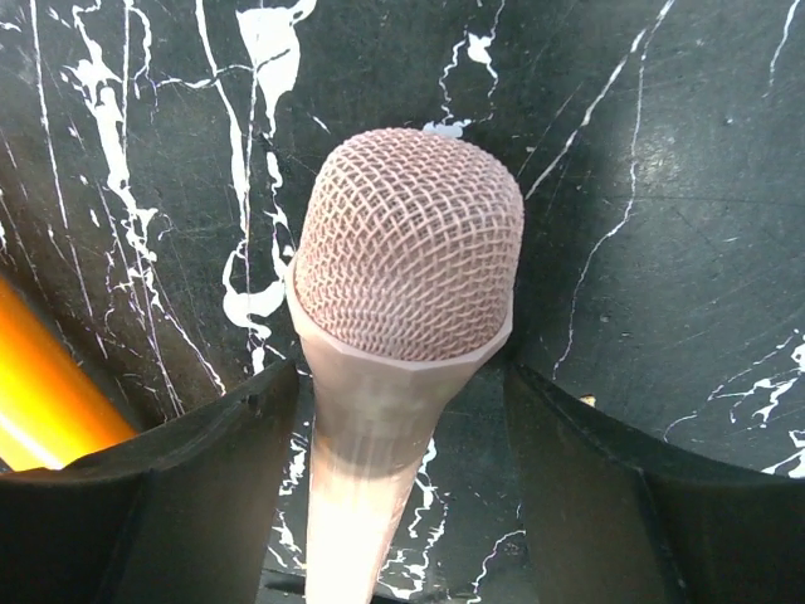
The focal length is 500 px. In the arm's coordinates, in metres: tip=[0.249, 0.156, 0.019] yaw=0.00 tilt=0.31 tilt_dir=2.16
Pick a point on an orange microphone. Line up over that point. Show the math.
Orange microphone: at (57, 418)
Going straight down, the gripper lands at: (398, 372)
Gap right in the picture: about -0.111 m
Gap up in the picture: about -0.020 m
Picture right, in the arm's axes = (cos(yaw), sin(yaw)) = (cos(0.00), sin(0.00)) = (1.000, 0.000)
Picture up, in the arm's axes = (-sin(yaw), cos(yaw)) = (0.000, 1.000)
Move = gap right * picture right + gap up * picture up = -0.111 * (1.000, 0.000) + (-0.020) * (0.000, 1.000) = (-0.111, -0.020) m
New position = tip + move = (0.249, 0.156) + (-0.111, -0.020) = (0.138, 0.136) m
Distance to move = sqrt((-0.111)^2 + (-0.020)^2) = 0.113 m
Lined up already (within 0.02 m)? 0.113 >= 0.02, so no
